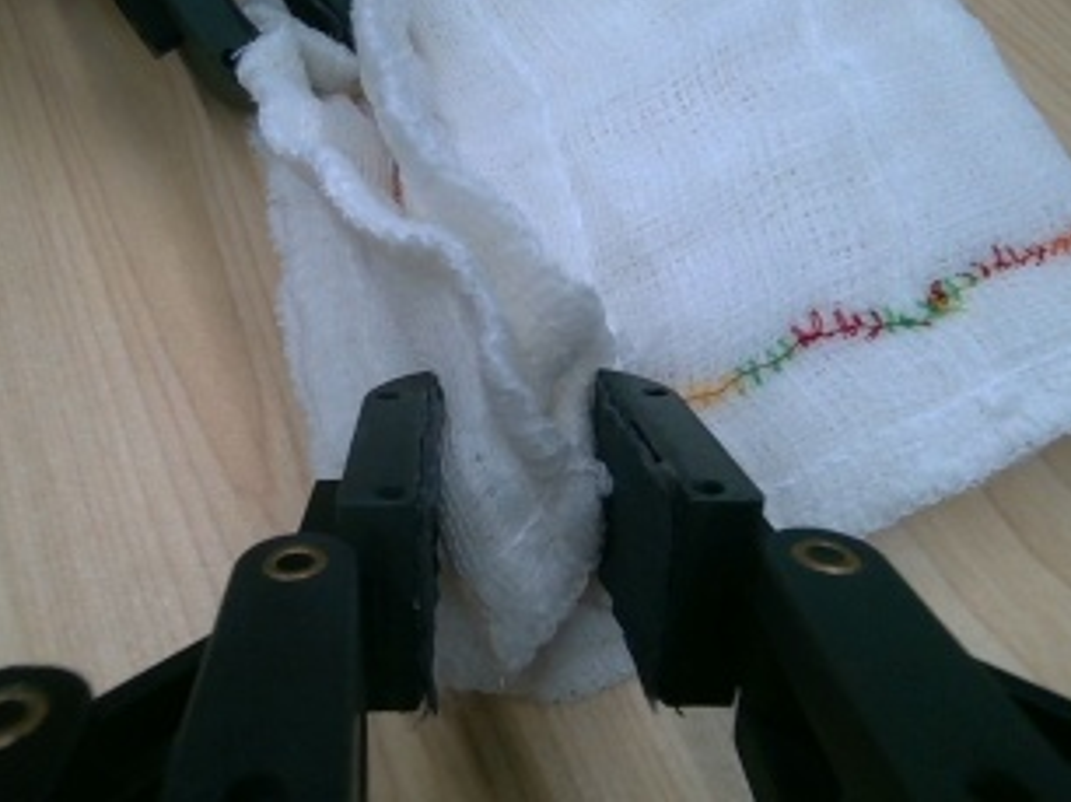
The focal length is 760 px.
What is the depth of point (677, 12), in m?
0.123
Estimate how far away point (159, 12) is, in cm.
12.8
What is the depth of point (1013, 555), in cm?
12.1
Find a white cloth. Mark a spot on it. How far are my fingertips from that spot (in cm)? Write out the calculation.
Where the fingertips would meet: pixel (513, 425), depth ≈ 11.2 cm
White cloth: pixel (705, 176), depth ≈ 11.0 cm
Ahead = object depth - fingertip depth = 11.0 - 11.2 = -0.2 cm
Right of the fingertips ≈ 2.8 cm
Down from the fingertips ≈ -3.6 cm
Straight-line distance = √(ahead² + right² + down²) = √((-0.2)² + 2.8² + (-3.6)²) = 4.6 cm
